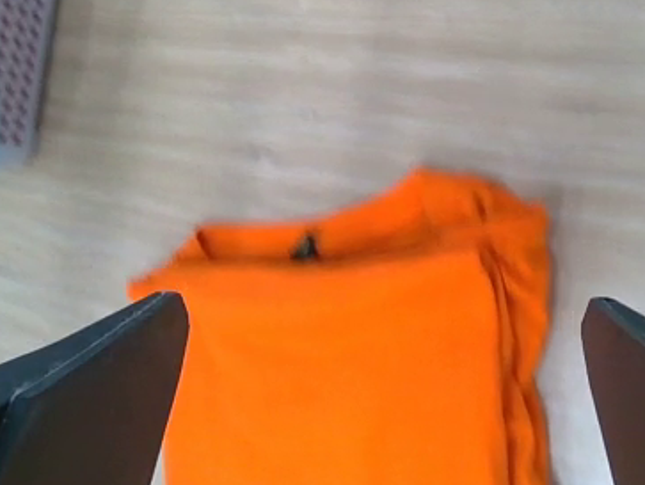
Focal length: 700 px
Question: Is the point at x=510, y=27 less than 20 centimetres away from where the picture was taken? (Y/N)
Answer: N

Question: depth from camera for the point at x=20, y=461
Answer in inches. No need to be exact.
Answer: roughly 3 inches

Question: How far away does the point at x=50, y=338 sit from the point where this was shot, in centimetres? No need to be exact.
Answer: roughly 49 centimetres

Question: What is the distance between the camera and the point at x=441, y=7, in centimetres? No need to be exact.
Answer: roughly 34 centimetres

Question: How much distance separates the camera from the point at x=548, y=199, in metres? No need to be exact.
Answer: roughly 0.31 metres

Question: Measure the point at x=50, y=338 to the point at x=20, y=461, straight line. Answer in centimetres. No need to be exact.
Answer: roughly 43 centimetres

